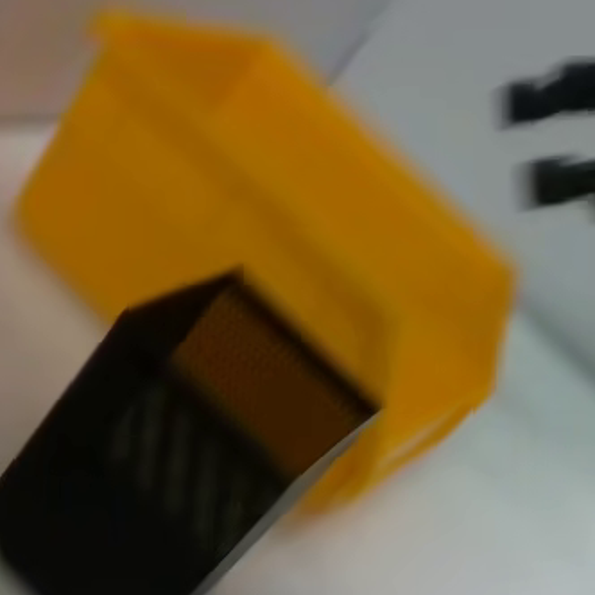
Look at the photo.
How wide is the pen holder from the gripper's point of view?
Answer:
about 7.3 centimetres
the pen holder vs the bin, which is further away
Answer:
the bin
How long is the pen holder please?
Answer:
about 12.1 centimetres
